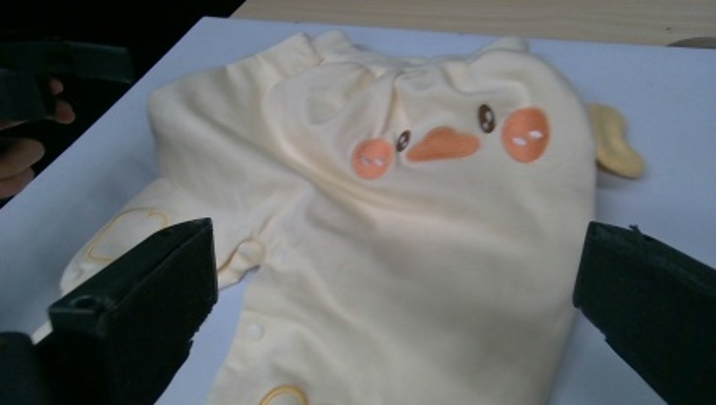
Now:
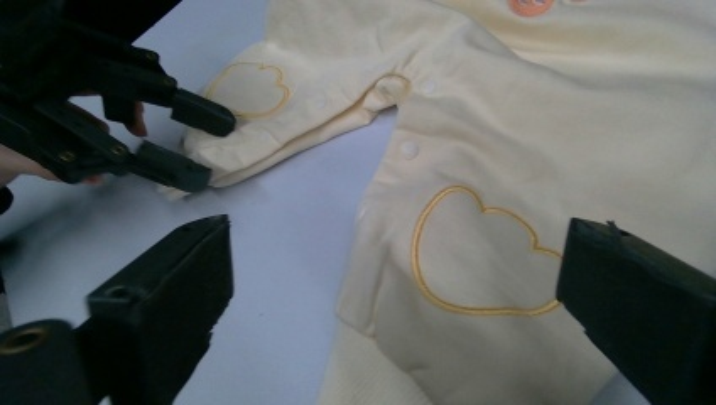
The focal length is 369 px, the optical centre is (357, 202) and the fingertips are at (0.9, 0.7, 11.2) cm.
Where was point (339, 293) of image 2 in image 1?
out of view
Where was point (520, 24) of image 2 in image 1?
[363, 185]
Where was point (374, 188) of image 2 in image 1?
[222, 376]
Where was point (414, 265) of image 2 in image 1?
out of view
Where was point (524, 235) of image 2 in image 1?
out of view
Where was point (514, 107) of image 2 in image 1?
[344, 289]
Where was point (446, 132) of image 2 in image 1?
[287, 314]
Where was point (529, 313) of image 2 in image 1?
out of view
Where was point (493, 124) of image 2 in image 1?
[330, 303]
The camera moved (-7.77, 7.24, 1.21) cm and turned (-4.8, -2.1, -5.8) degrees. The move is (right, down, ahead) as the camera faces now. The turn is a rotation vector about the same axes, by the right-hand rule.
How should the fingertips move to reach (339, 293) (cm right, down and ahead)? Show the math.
In image 1: out of view, so can't triangulate
Depth by eye ≈ 17.5 cm
Right of the camera = (x − centre x) × depth ÷ focal length = (339 − 357) × 17.5 ÷ 369 = -0.9 cm
Down from the camera = (y − centre y) × depth ÷ focal length = (293 − 202) × 17.5 ÷ 369 = 4.3 cm
Offset = (right, down, depth) − fingertips = (-0.9, 4.3, 17.5) − (0.9, 0.7, 11.2) = (-1.8, 3.6, 6.3) cm
Between the fingers? no
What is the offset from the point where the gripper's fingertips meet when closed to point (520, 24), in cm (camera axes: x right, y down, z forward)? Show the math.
In image 1: (363, 185)
Lens distortion: small
Corrected for the turn = (363, 185) rotated by (4.8, 2.1, 5.8) degrees = (380, 155)
Shift in x = 380 − 520 = -140 px
Pixels from centre = 380 − 357 = 23 px
Depth = (focal length × move right − pixels from centre × move ahead) ÷ shift = (369 × (-7.77) − 23 × 1.21) ÷ (-140) = (-2867.13 − 27.83) ÷ (-140) = -2894.96 ÷ (-140) = 20.7 cm
Right of the camera ≈ 9.3 cm
Down from the camera ≈ -10.1 cm
Offset = (right, down, depth) − fingertips = (9.3, -10.1, 20.7) − (0.9, 0.7, 11.2) = (8.4, -10.8, 9.5) cm
Between the fingers? no
